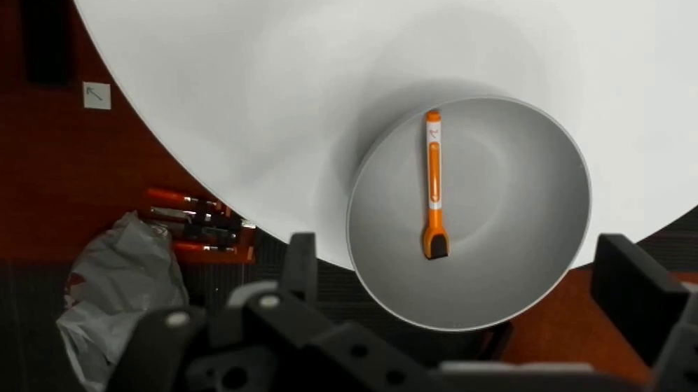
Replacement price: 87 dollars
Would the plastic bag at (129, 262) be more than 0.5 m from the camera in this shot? yes
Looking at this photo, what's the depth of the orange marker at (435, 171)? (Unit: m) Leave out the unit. 0.356
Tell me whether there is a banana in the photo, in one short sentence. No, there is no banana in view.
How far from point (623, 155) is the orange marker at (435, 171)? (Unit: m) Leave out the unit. 0.183
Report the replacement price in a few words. 87 dollars
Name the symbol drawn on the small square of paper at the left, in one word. Arrow
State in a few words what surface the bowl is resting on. A white, curved-edge tabletop
